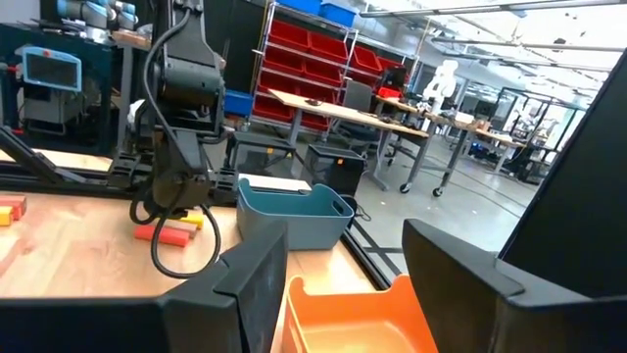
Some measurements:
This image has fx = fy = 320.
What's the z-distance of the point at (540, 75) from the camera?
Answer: 5026 mm
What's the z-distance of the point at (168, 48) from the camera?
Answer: 343 mm
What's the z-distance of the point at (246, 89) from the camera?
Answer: 3870 mm
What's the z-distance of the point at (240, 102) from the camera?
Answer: 3659 mm
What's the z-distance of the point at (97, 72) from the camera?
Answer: 2169 mm
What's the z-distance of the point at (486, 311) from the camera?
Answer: 63 mm
